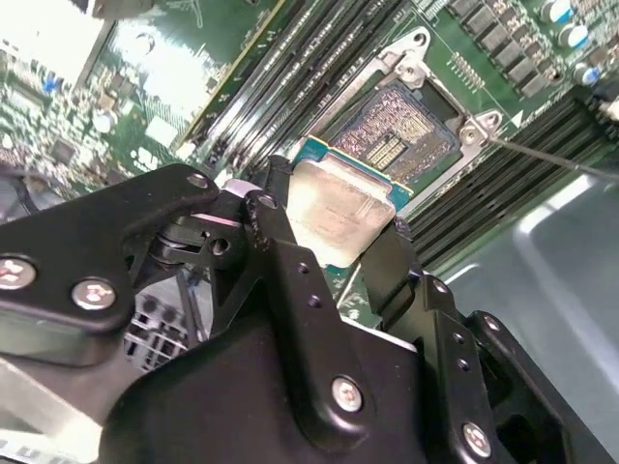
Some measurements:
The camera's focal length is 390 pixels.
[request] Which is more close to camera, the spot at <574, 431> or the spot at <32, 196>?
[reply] spot at <574, 431>
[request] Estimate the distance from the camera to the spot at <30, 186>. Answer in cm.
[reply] 23
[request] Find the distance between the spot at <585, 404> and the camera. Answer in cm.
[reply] 15
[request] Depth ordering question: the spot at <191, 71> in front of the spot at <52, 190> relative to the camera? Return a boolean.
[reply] true
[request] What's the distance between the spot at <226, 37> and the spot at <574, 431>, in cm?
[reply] 18
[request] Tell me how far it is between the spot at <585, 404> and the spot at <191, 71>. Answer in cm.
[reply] 22
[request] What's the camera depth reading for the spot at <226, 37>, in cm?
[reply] 17
